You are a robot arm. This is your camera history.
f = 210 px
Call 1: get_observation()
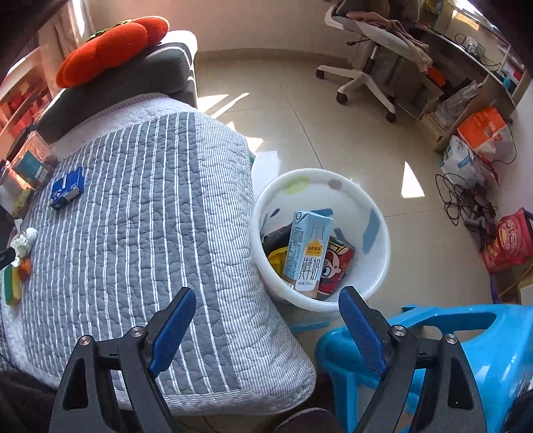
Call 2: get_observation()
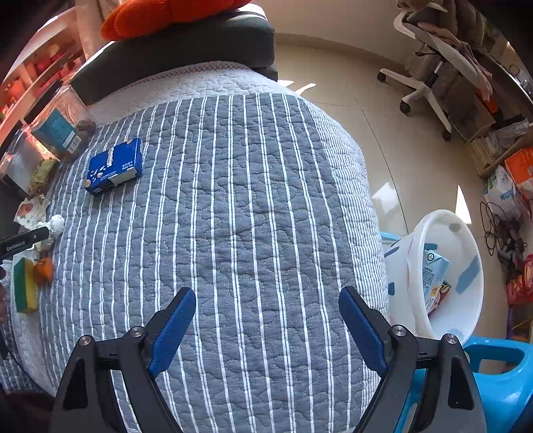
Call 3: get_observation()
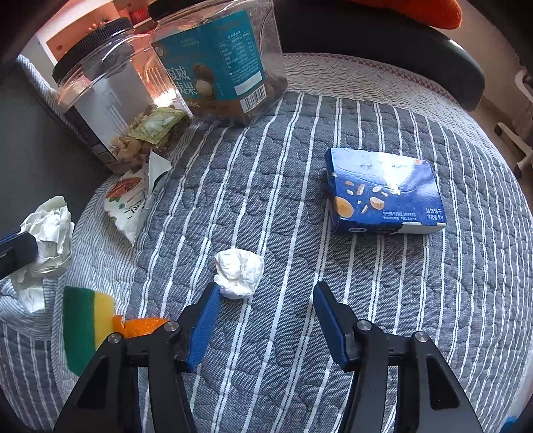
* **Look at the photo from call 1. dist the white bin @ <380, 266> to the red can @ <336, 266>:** 75 mm
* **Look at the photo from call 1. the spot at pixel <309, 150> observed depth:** 712 mm
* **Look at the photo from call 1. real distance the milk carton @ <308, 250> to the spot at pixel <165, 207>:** 212 mm
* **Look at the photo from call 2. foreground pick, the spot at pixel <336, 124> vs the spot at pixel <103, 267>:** The spot at pixel <103, 267>
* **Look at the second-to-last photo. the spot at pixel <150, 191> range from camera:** 227 mm
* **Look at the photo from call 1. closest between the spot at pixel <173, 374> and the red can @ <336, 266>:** The spot at pixel <173, 374>
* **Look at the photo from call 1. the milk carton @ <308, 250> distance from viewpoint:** 268 mm
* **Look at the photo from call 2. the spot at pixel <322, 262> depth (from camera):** 208 mm
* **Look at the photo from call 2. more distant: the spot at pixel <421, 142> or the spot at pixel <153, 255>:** The spot at pixel <421, 142>
